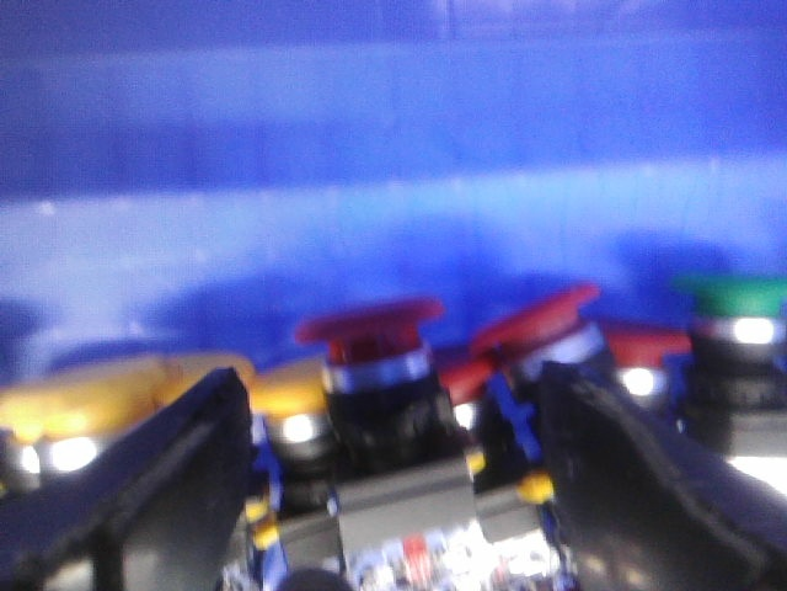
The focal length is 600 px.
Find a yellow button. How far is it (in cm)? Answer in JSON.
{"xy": [288, 390], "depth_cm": 16.6}
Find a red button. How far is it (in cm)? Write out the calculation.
Position in the image: (373, 333)
Endpoints: (366, 307), (377, 360)
Apparent size = √((377 - 366)² + (360 - 307)²) = 54 px
Actual size ≈ 1.3 cm
Depth = focal length · actual size / apparent size = 600 · 1.3 / 54 = 14.4 cm
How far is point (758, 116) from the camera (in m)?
0.216
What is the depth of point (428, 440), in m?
0.148
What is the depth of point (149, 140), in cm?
19.5
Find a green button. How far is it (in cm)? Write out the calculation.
Position in the image: (722, 296)
Endpoints: (729, 276), (729, 317)
Apparent size = 317 - 276 = 41 px
Actual size ≈ 1.2 cm
Depth = focal length · actual size / apparent size = 600 · 1.2 / 41 = 17.6 cm
